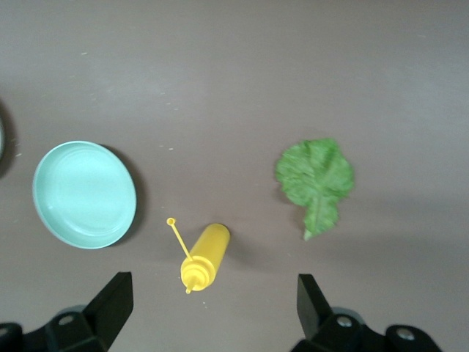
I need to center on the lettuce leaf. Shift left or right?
Should be right.
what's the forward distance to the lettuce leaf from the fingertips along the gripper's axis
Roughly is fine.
30 cm.
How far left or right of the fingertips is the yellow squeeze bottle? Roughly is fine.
Close to 3 cm to the left.
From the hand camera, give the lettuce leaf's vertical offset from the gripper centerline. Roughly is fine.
Looks like 3 cm up.
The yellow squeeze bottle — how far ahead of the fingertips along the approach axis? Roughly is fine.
Looks like 19 cm.
